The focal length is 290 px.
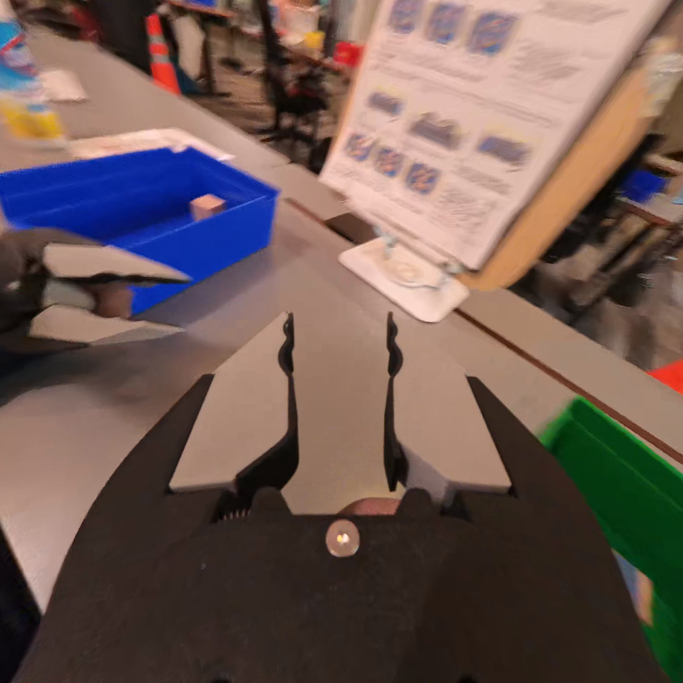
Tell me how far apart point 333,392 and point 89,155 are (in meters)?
0.748

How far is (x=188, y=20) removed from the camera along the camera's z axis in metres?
3.058

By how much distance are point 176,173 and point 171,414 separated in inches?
23.34

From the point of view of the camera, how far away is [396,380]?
91mm

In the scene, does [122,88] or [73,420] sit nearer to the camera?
[73,420]

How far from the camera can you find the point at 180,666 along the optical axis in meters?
0.037

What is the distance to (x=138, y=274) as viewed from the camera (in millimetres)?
226

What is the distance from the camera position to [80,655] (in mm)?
38

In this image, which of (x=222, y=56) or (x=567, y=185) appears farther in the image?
(x=222, y=56)

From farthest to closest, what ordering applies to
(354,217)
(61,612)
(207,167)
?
(354,217) > (207,167) > (61,612)

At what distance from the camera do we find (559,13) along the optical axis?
27.4cm

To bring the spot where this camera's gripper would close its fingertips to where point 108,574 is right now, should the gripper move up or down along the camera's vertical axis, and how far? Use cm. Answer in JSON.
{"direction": "down", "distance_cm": 5.4}

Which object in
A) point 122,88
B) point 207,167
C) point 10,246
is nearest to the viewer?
point 10,246

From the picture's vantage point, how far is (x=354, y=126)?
1.391ft

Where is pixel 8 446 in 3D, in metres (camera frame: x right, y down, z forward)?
(-0.300, 0.095, 0.258)

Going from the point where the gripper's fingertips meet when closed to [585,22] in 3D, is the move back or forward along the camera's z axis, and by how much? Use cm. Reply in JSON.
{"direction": "forward", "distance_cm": 11.3}

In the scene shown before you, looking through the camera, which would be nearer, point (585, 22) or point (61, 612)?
point (61, 612)

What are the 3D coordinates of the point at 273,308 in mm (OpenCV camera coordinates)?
(-103, -50, 437)

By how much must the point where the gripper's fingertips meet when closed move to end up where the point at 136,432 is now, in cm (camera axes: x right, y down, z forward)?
(-20.6, 10.6, 13.5)

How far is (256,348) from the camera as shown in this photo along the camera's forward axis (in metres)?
0.105

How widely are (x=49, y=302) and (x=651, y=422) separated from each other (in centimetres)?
76.7

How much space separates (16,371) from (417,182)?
51.6 cm

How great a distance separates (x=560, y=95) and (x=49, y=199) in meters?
0.621

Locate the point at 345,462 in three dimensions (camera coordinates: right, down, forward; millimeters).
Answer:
(4, 131, 311)

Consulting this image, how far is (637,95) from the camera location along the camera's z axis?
25.8cm

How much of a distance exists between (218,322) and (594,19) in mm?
503

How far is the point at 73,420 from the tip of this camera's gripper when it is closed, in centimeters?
30.9
